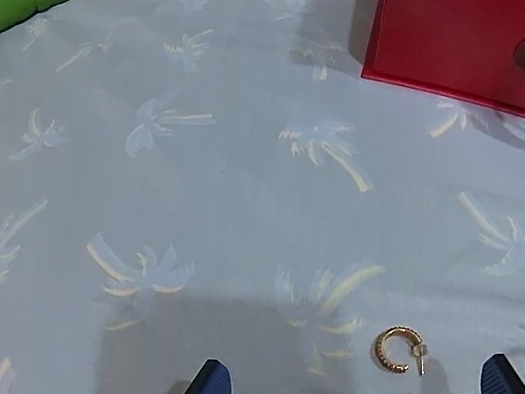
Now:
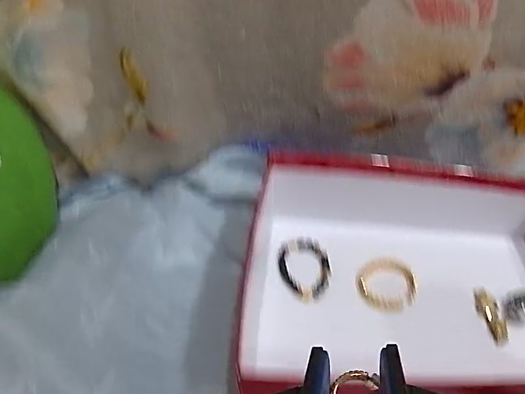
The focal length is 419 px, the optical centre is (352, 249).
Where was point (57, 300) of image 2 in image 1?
out of view
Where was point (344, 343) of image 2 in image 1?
hidden
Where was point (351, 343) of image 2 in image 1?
hidden
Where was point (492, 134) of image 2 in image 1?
out of view
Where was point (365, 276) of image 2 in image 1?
out of view
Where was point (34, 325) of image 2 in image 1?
[119, 5]
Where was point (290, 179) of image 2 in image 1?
out of view
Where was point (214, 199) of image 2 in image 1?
out of view
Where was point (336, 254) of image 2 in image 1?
out of view
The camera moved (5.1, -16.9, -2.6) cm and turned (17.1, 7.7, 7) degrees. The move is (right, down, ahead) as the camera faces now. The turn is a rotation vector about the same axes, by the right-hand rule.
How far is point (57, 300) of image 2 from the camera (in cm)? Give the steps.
In image 1: out of view, so can't triangulate
Estimated depth ≈ 34.0 cm
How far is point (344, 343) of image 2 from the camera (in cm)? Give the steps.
In image 1: hidden, so can't triangulate
Estimated depth ≈ 37.3 cm
